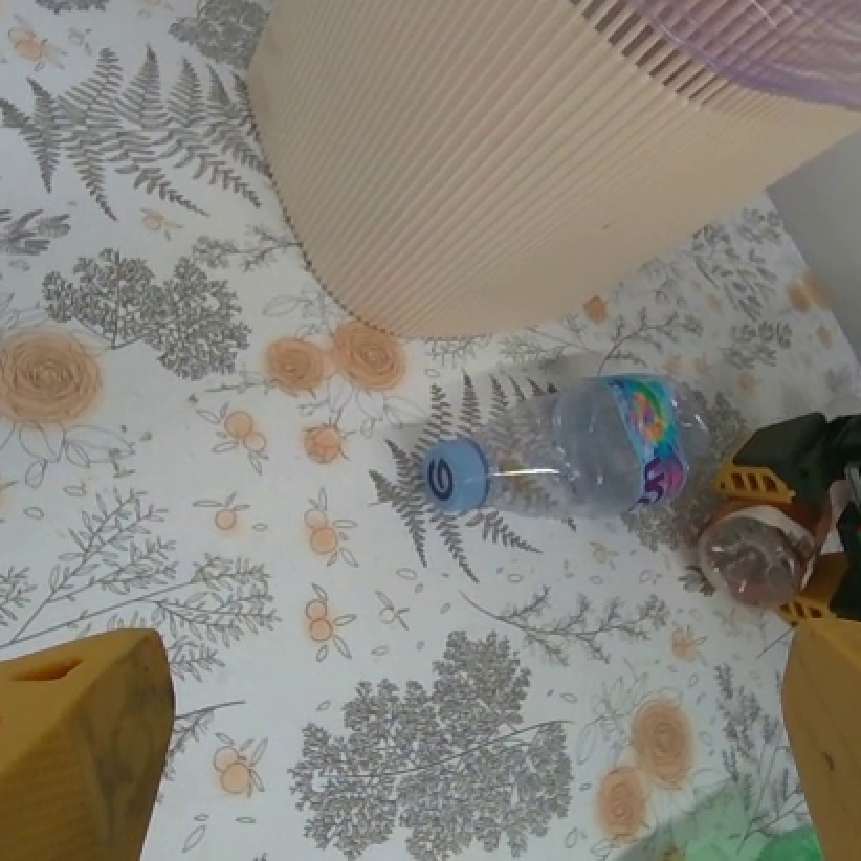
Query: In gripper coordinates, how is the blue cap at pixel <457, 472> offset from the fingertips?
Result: left: 1 cm, down: 13 cm, forward: 23 cm
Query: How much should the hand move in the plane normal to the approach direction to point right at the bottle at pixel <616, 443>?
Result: right: 7 cm, down: 14 cm
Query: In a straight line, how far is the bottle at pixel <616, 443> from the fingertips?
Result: 32 cm
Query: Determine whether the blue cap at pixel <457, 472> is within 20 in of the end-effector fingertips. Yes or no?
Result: yes
